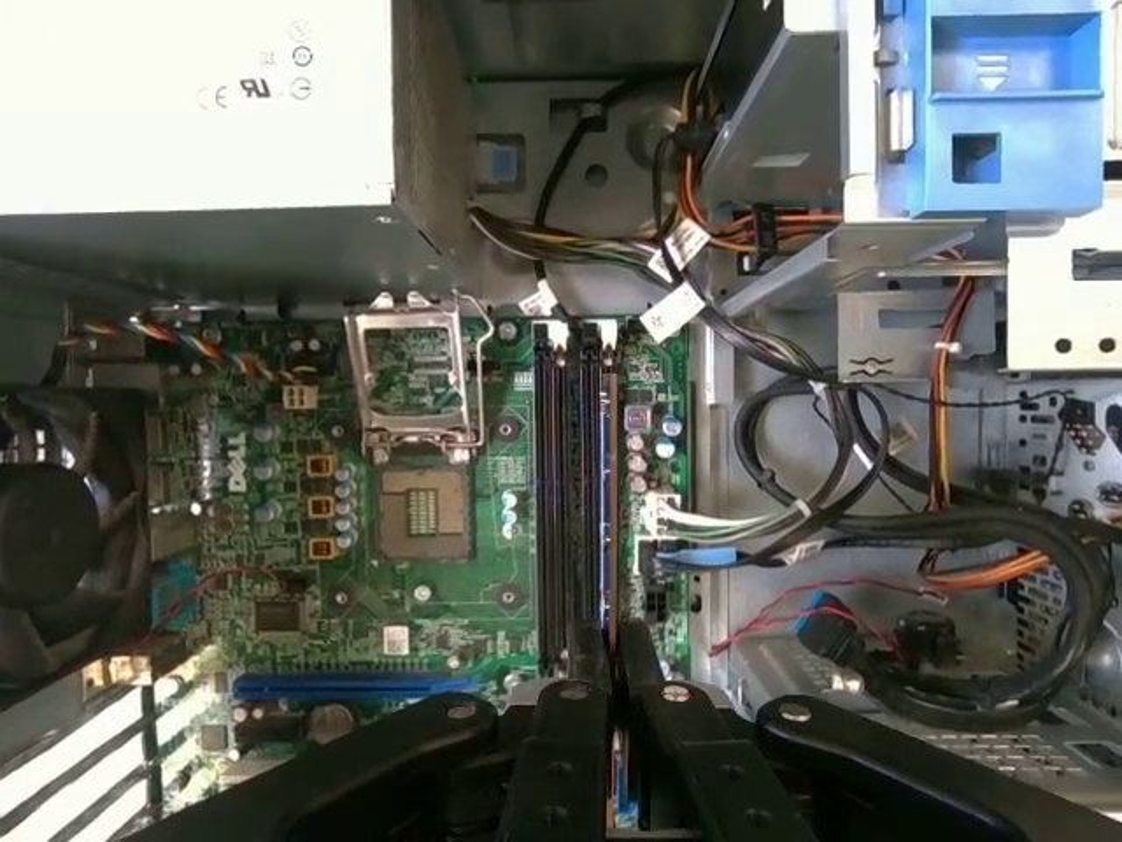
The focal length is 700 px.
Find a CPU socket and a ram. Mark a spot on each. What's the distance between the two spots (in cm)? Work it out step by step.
CPU socket: at (421, 511), depth ≈ 30.9 cm
Ram: at (609, 474), depth ≈ 30.1 cm
Offset in the image plane ≈ 8.5 cm
Depth offset = 30.9 − 30.1 = 0.8 cm
Distance = √(offset in the image plane² + depth offset²) = √(8.5² + 0.8²) = 8.5 cm
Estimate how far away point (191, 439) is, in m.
0.31
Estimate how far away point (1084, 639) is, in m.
0.20
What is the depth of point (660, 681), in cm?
12.5
